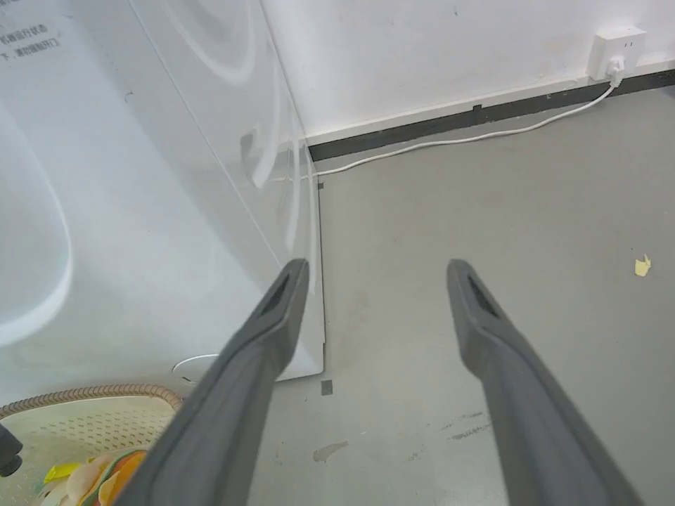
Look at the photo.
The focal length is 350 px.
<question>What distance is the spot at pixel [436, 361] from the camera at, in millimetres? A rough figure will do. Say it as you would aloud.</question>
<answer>four hundred seventy-four millimetres</answer>
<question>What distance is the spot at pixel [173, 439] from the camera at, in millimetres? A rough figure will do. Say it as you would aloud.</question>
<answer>sixty-four millimetres</answer>
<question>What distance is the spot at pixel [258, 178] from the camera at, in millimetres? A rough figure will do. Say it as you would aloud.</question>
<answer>four hundred ten millimetres</answer>
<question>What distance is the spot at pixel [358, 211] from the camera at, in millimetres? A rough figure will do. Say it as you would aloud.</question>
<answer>six hundred eighty-six millimetres</answer>
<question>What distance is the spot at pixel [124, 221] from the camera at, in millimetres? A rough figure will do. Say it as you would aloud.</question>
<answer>two hundred sixty-five millimetres</answer>
